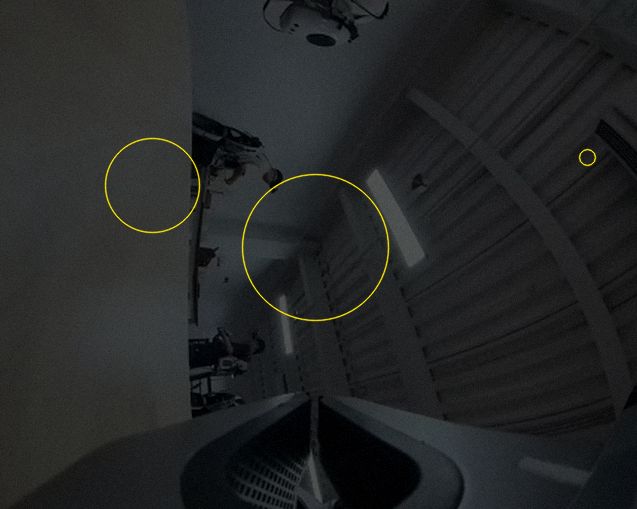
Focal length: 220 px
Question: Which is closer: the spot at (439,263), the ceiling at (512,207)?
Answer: ceiling at (512,207)

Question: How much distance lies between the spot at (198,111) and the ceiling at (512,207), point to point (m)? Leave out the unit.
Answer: 3.45

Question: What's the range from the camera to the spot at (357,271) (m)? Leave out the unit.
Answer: 3.47

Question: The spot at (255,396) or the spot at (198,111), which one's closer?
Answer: spot at (198,111)

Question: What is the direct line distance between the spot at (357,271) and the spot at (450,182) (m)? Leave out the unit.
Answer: 1.82

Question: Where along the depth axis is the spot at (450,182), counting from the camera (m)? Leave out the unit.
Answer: 2.27

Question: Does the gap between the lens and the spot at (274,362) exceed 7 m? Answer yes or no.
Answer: no

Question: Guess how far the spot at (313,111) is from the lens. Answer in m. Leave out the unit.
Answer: 2.66

